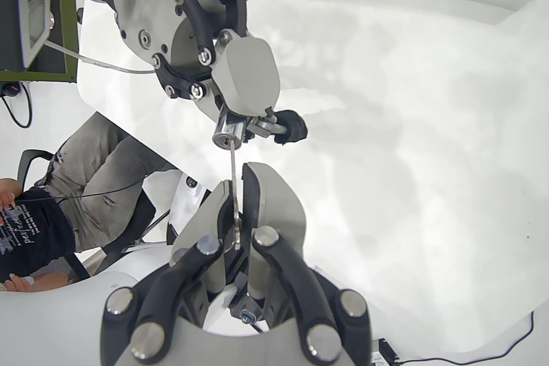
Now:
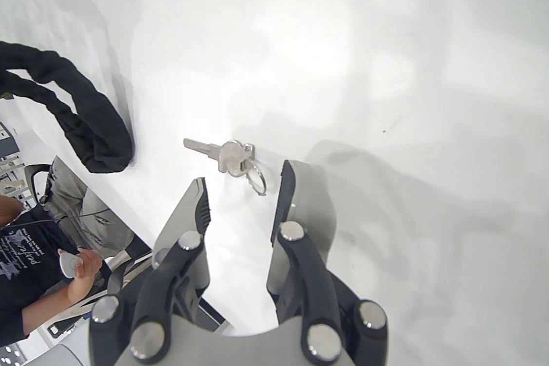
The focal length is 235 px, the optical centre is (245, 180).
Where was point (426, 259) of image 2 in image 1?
[383, 124]
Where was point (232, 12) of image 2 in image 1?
[320, 40]
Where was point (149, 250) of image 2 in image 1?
[137, 244]
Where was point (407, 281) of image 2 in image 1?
[378, 137]
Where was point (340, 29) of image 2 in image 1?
[357, 49]
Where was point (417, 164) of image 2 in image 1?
[378, 89]
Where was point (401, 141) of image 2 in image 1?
[374, 81]
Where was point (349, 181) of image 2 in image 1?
[357, 98]
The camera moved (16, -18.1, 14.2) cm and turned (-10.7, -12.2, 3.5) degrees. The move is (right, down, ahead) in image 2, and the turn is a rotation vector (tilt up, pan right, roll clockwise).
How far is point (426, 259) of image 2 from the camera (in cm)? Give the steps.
In image 1: (383, 124)
Lens distortion: too large to triangulate
Estimated depth ~ 10.4 cm
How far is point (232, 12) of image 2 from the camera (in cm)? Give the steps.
In image 1: (320, 40)
Lens distortion: too large to triangulate
Estimated depth ~ 10.7 cm
